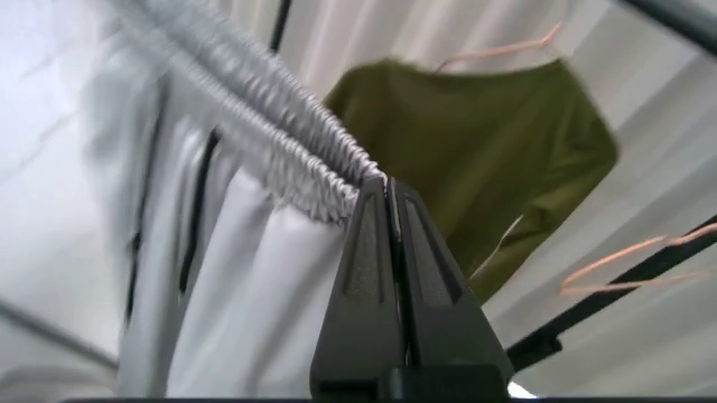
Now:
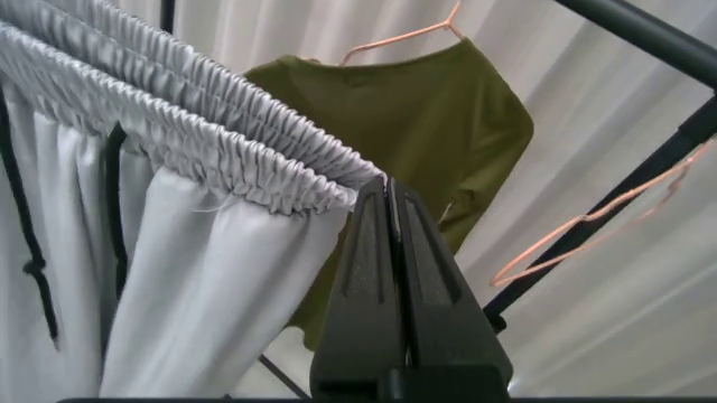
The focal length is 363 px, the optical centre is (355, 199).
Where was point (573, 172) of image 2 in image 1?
[659, 212]
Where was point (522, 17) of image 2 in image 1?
[623, 44]
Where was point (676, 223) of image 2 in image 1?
out of view
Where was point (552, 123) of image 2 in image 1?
[642, 157]
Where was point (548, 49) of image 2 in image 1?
[648, 79]
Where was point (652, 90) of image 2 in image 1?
out of view
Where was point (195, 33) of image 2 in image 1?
[294, 35]
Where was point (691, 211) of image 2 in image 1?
out of view
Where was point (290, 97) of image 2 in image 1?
[384, 97]
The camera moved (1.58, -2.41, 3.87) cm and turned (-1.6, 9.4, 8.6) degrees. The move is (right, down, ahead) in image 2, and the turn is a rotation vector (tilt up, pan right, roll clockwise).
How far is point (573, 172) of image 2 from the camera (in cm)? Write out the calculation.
Match in image 1: (659, 212)
Lens distortion: small
Corrected for the turn = (659, 212) rotated by (1.6, -9.4, -8.6) degrees = (568, 165)
Disparity in y = 165 - 172 = -7 px, too small to triangulate
Depth ≈ 94.6 cm
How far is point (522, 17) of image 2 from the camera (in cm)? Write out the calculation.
Match in image 1: (623, 44)
Lens distortion: small
Corrected for the turn = (623, 44) rotated by (1.6, -9.4, -8.6) degrees = (519, 16)
Disparity in x = 519 - 522 = -3 px, too small to triangulate
Depth ≈ 85.2 cm
